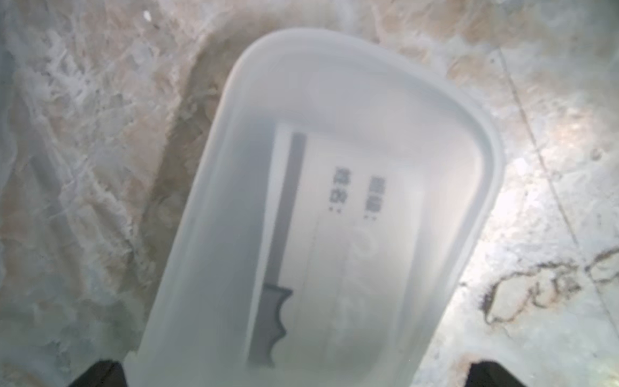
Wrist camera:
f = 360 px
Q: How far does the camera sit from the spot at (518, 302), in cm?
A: about 11.8cm
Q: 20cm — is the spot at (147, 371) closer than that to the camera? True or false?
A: true
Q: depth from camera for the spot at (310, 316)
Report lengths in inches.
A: about 4.5in
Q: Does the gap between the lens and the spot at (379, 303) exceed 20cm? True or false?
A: false
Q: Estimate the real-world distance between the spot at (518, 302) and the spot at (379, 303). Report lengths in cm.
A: about 4.4cm
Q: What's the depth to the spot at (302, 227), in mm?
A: about 106mm
